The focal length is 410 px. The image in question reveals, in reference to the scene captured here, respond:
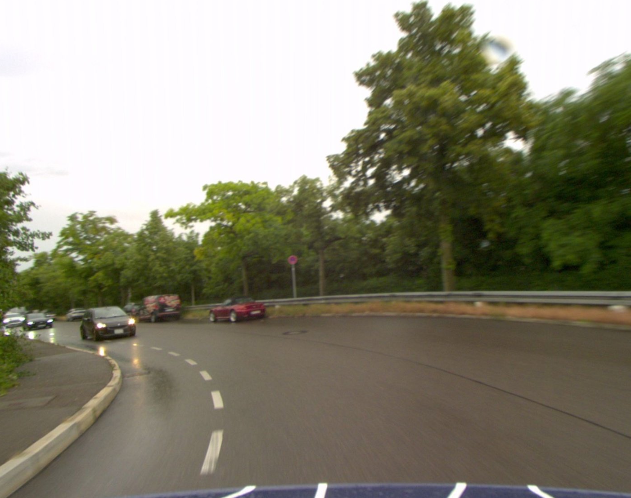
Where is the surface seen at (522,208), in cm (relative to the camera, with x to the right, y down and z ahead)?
(701, -133, 1381)

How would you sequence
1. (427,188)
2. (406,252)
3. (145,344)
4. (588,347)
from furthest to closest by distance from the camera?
(406,252), (145,344), (427,188), (588,347)

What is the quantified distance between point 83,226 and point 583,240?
49.9 m

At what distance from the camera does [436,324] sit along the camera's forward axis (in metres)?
12.6

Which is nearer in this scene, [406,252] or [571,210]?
[571,210]

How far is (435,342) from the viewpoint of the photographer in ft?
31.2

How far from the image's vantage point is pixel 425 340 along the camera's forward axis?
10.1m

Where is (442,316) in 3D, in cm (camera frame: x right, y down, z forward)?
(421, 224, 1330)

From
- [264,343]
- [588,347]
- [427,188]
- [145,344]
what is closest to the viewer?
[588,347]

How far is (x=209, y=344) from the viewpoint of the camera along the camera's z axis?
1309cm

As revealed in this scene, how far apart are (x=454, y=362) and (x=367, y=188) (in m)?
8.96

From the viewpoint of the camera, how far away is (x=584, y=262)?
11742 millimetres

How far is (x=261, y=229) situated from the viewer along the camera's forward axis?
2241cm

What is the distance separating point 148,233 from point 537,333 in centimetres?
3199

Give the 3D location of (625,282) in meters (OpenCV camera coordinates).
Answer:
(9.08, 1.00, 11.72)

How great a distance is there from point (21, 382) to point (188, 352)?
14.4 feet

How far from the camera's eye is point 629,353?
6.95 meters

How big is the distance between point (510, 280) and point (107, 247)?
38910 millimetres

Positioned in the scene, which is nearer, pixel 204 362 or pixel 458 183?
pixel 204 362

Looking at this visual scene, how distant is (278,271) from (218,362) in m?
21.5

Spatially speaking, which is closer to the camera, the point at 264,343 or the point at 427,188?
the point at 264,343

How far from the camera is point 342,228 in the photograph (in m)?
19.3

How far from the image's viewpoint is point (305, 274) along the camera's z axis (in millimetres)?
27048
